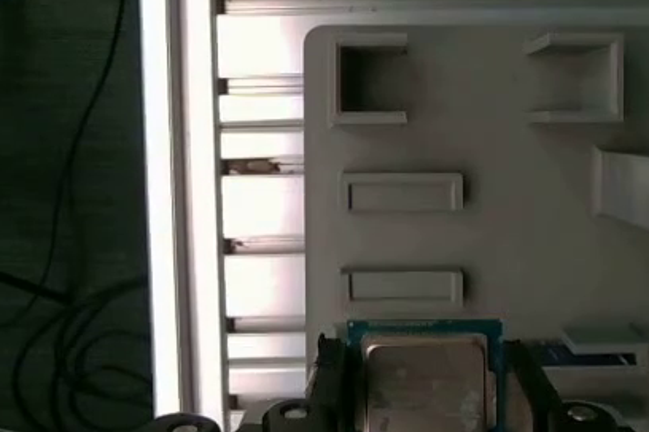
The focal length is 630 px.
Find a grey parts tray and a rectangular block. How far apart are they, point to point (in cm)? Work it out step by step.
Grey parts tray: pixel (454, 135), depth ≈ 30.6 cm
Rectangular block: pixel (366, 191), depth ≈ 29.7 cm
Difference in the image plane ≈ 5.0 cm
Depth difference = 30.6 - 29.7 = 0.9 cm
Straight-line distance = √(difference in the image plane² + depth difference²) = √(5.0² + 0.9²) = 5.1 cm
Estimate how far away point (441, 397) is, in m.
0.149
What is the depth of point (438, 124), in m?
0.306
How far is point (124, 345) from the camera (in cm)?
116.4
